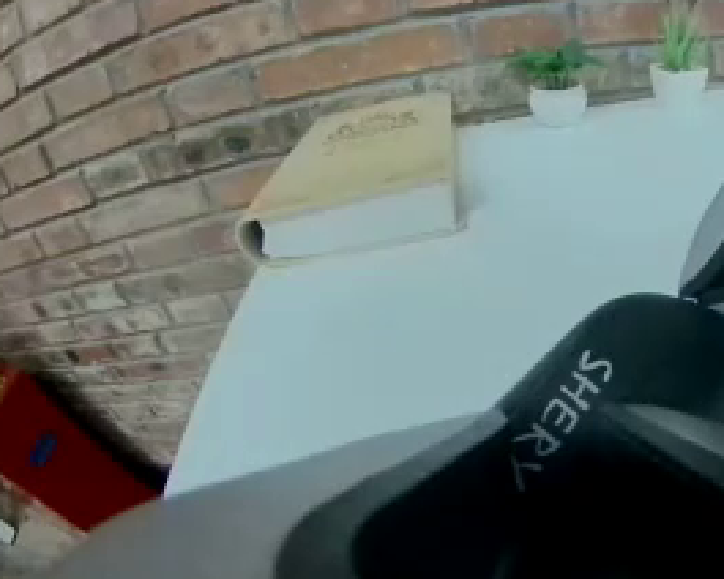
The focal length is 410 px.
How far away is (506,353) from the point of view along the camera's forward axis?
19.9 cm

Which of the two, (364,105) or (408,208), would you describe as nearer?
(408,208)

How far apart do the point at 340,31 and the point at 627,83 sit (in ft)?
1.104

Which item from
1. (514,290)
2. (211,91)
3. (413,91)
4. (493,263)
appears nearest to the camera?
(514,290)

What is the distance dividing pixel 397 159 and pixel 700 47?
1.176ft

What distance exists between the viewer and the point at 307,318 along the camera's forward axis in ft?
0.906

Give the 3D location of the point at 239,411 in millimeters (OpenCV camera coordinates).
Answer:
(-68, 65, 238)

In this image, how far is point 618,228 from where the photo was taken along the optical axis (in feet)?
0.757

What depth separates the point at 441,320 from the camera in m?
0.233

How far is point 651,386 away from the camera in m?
0.100

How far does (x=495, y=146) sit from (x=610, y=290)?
0.767 ft

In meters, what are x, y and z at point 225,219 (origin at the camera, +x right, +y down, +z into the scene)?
(-0.185, -0.088, 0.584)

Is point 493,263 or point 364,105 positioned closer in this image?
point 493,263

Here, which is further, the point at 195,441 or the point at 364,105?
the point at 364,105

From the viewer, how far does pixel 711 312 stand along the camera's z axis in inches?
4.19

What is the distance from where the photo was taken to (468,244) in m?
0.276

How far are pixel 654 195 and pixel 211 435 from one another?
320mm

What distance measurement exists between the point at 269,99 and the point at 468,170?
25.9 centimetres

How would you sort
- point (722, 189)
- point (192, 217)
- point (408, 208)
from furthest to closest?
point (192, 217) > point (408, 208) > point (722, 189)

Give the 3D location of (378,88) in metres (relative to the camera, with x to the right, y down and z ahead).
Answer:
(0.007, -0.220, 0.438)

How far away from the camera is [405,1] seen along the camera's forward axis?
37.2 cm

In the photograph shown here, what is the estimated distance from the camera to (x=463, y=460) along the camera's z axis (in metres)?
0.084

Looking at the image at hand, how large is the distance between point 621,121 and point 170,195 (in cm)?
57.0
